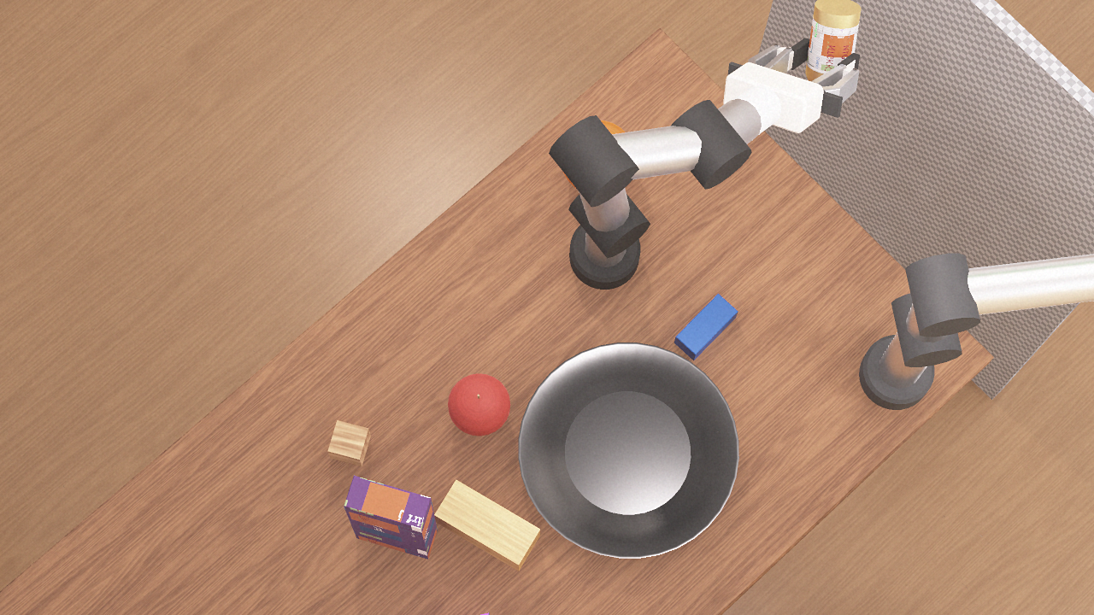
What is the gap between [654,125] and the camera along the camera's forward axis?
7.851ft

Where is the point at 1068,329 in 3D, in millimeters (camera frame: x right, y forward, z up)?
(797, 3183, -33)

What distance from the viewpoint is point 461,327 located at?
2320 mm

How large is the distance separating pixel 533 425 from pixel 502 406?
51mm

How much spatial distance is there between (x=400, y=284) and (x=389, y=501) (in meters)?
0.334

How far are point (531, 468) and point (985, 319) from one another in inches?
37.52

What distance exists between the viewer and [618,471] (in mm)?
2272

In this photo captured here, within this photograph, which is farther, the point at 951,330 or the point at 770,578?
the point at 770,578

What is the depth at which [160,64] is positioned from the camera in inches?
129.45

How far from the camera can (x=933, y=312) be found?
1.983 metres

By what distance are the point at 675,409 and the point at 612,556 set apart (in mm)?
182

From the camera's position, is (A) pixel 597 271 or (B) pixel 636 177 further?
(A) pixel 597 271

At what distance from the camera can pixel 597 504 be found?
7.418 feet

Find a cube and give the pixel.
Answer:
(349,443)

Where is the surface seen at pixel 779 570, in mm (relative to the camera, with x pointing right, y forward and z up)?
(342, 3071, -387)

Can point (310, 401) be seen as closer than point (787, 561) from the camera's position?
Yes

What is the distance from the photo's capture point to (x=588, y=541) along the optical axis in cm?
223.3

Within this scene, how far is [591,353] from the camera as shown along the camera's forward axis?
2.292m

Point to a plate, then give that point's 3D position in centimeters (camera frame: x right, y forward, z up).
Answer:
[628,450], at (8.9, 227.9, -15.7)
